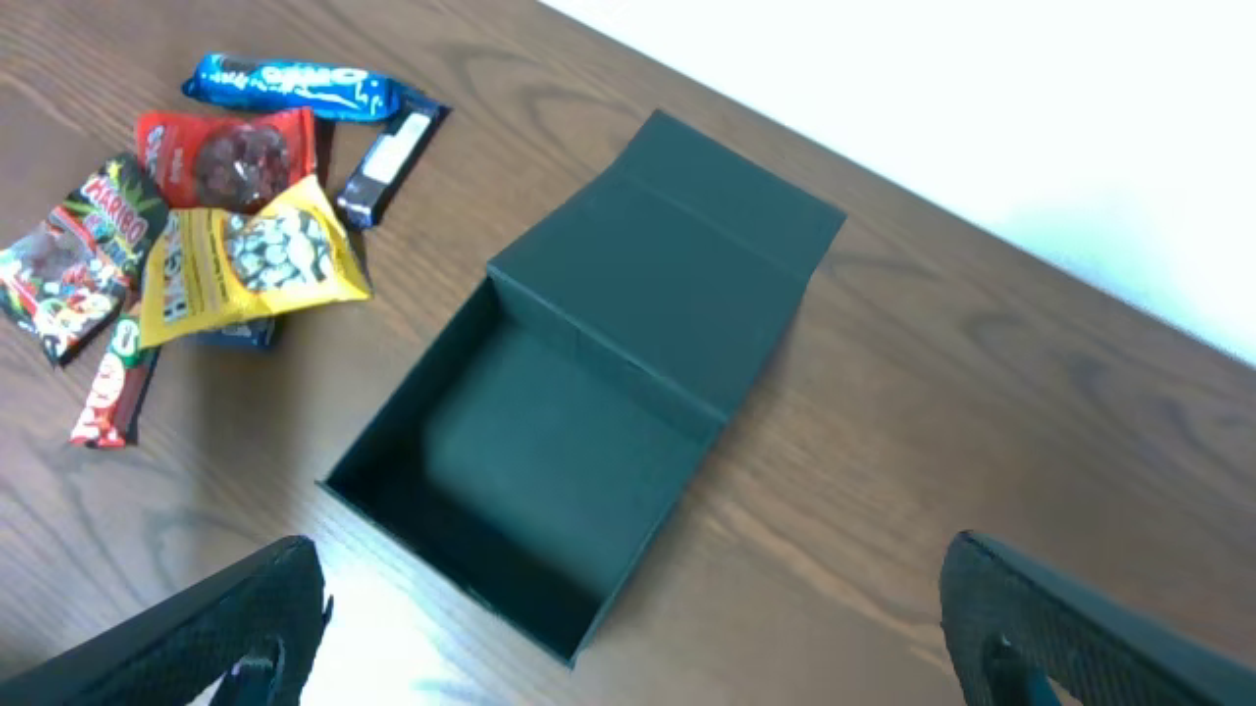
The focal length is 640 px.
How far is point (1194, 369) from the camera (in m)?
0.527
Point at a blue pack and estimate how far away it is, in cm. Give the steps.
Position in the image: (246, 85)
Edges: (190, 76), (404, 100)
Span in the image = sqrt((404 - 190)^2 + (100 - 76)^2) = 215 px
True span: about 18.4 cm
Distance from the camera = focal length * true span / span in the image = 640 * 18.4 / 215 = 54.8 cm
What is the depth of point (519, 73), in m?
0.604
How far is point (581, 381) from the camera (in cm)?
50.8
